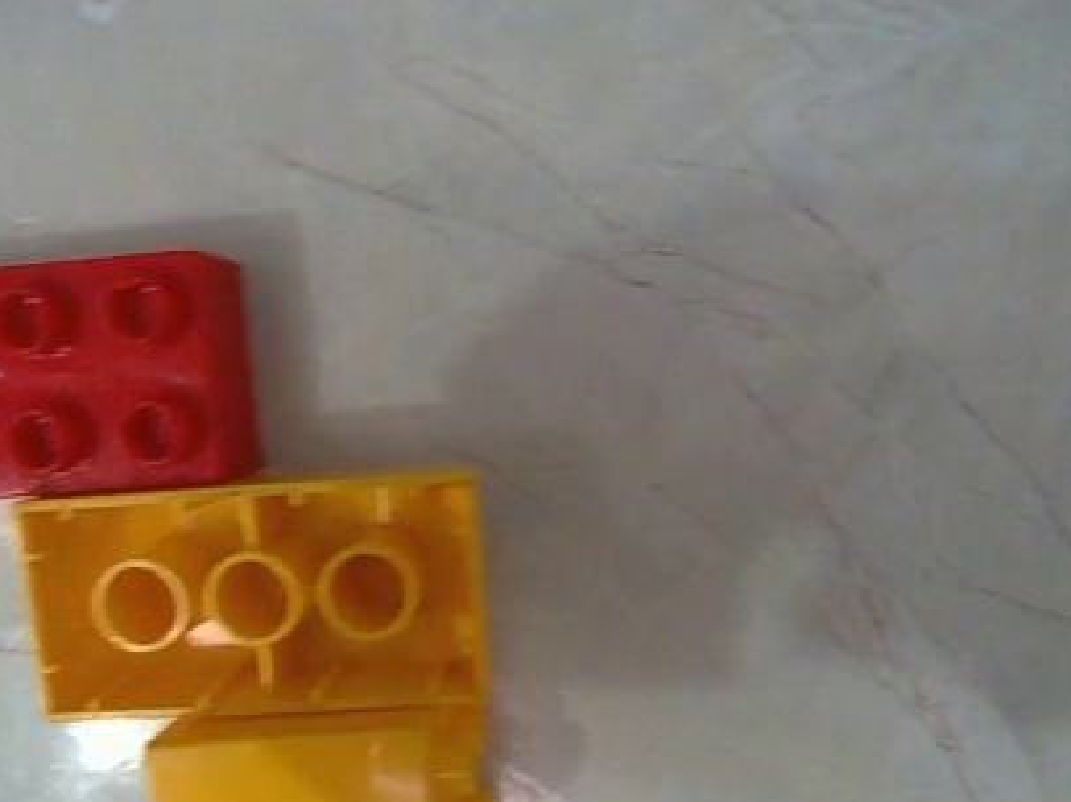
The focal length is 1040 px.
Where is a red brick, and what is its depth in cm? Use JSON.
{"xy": [6, 381], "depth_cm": 14.2}
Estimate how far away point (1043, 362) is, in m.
0.15
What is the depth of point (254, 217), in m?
0.15
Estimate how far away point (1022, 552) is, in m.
0.15
